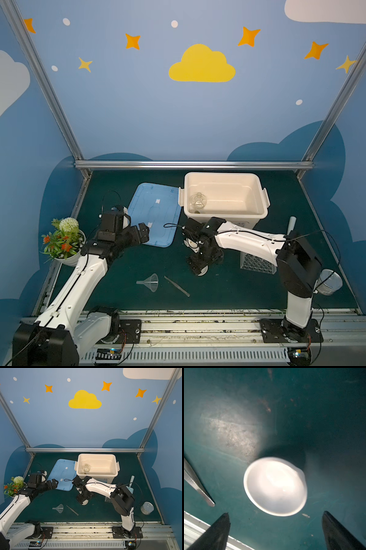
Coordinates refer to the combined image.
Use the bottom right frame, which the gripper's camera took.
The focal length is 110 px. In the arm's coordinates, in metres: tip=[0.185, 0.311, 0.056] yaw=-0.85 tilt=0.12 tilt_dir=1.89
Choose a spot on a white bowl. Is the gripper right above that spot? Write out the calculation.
White bowl: at (275, 486)
Spot straight below the gripper: (275, 487)
Offset right in the image: about -0.001 m
Offset up in the image: about 0.001 m
Image right, in the arm's axes = (cos(yaw), sin(yaw)) = (cos(-0.85), sin(-0.85)) = (0.660, -0.751)
Image up, in the arm's axes = (-sin(yaw), cos(yaw)) = (0.751, 0.660)
Move = offset right * image right + offset up * image up = -0.001 * (0.660, -0.751) + 0.001 * (0.751, 0.660) = (0.000, 0.001) m
Goal = tip + move = (0.185, 0.311) + (0.000, 0.001) = (0.185, 0.312) m
Distance to move = sqrt(0.000^2 + 0.001^2) = 0.001 m
Lined up (within 0.02 m)? 0.001 < 0.02, so yes
